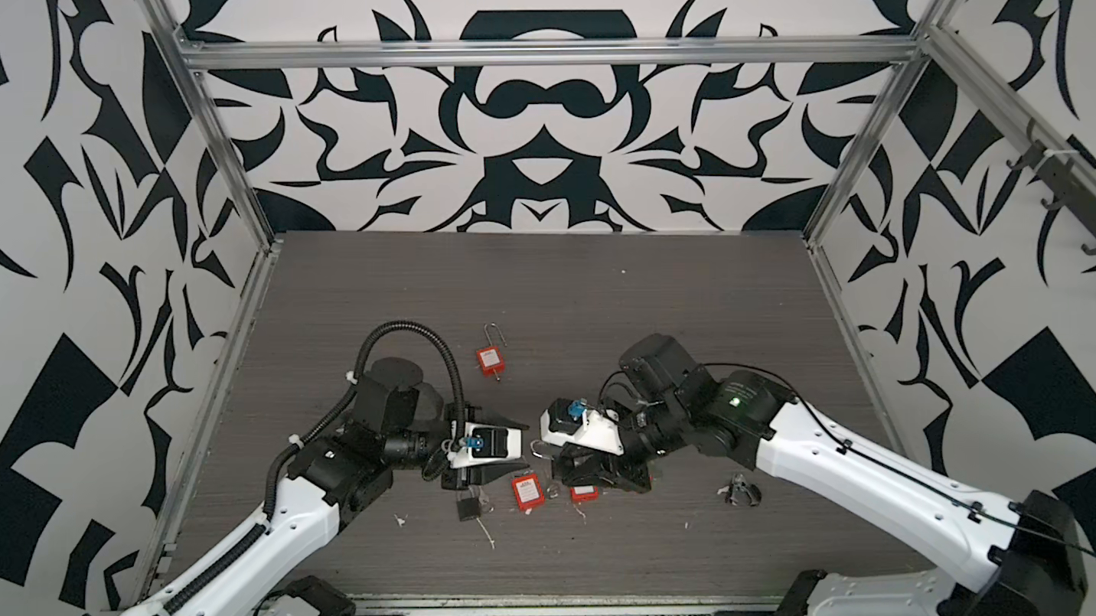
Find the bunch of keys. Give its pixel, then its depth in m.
(738, 486), 0.885 m
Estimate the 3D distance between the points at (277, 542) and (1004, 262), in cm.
97.2
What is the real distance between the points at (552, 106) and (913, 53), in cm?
59.8
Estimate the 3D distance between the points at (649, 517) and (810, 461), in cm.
41.9
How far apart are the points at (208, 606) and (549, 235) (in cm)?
95.8
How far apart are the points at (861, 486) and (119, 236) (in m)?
0.962
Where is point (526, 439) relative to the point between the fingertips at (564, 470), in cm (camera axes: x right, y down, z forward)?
-5.0, -6.4, -10.3
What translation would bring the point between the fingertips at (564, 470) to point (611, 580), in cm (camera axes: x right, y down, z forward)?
7.3, 18.0, 8.4
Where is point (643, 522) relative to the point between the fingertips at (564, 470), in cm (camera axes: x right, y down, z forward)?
12.8, 11.8, 13.4
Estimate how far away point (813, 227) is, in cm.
126.5
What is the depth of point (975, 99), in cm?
82.2
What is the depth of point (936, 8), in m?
0.900
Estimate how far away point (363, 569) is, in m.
0.822
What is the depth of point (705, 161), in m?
1.160
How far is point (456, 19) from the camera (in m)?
0.936
